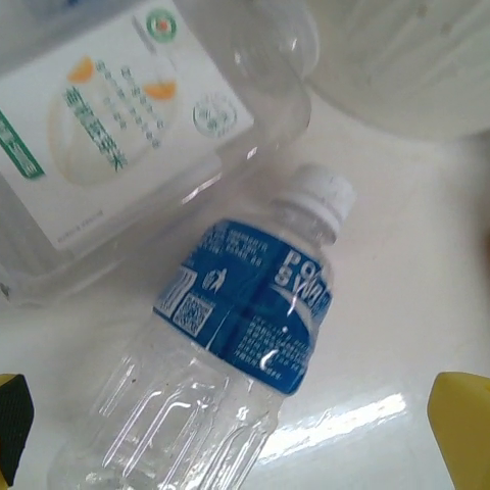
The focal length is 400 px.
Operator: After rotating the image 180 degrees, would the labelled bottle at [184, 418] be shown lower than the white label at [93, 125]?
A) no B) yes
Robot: A
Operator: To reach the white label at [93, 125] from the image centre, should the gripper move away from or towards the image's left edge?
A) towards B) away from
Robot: A
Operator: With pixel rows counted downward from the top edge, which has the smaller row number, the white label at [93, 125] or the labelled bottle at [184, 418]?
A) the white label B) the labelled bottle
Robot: A
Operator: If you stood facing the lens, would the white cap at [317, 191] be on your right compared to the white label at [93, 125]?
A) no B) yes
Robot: A
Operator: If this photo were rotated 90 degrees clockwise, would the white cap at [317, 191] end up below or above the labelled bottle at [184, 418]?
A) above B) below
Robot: B
